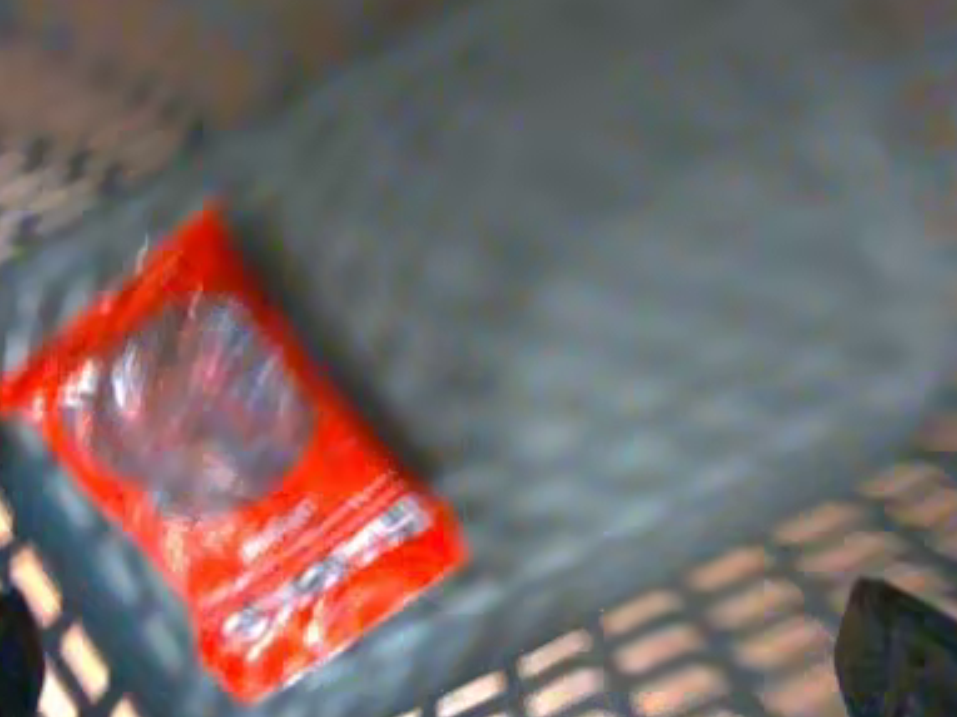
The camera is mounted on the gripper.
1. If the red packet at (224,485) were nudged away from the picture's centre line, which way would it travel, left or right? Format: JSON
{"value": "left"}
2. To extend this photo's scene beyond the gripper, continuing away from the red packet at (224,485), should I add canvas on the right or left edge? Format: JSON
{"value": "right"}
